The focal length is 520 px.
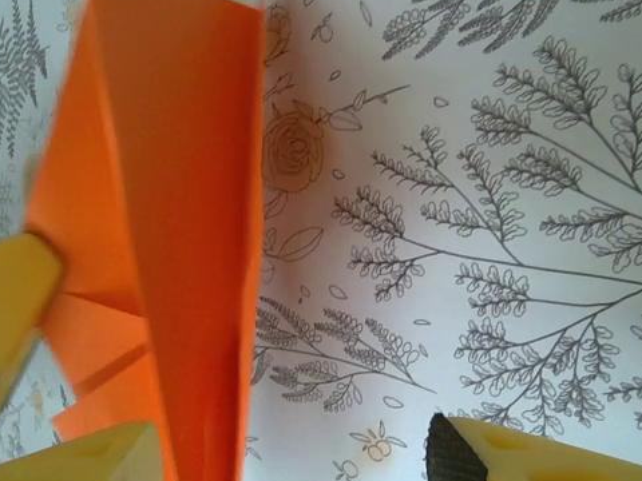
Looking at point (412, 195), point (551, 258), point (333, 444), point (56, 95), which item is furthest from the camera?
point (56, 95)

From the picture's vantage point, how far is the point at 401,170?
14.9 cm

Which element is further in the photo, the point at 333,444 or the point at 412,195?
the point at 333,444

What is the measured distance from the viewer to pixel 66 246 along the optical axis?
0.471ft

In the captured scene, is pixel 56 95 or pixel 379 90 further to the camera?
pixel 56 95

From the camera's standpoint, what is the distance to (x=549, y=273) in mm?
128

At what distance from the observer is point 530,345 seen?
132 millimetres

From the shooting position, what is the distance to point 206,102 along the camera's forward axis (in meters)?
0.133

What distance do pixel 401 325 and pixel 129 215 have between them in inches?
3.24

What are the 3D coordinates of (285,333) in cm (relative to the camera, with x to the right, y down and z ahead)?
(-1.2, 3.2, 18.0)

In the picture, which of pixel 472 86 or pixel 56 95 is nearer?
pixel 472 86

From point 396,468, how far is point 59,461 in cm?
11.2

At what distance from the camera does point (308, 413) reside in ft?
0.582

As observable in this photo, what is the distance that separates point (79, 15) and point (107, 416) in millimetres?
197

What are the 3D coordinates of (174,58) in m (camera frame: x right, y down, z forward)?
(-0.035, -0.044, 0.124)

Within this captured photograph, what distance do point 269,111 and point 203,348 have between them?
86mm

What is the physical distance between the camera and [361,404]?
0.536 feet

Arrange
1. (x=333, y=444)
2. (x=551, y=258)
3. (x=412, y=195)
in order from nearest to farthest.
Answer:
1. (x=551, y=258)
2. (x=412, y=195)
3. (x=333, y=444)

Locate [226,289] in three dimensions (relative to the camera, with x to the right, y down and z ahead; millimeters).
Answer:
(-25, 13, 138)

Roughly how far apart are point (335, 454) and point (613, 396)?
3.44 inches

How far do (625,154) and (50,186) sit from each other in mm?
141

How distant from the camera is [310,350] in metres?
0.174

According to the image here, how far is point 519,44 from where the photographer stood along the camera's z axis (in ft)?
0.417
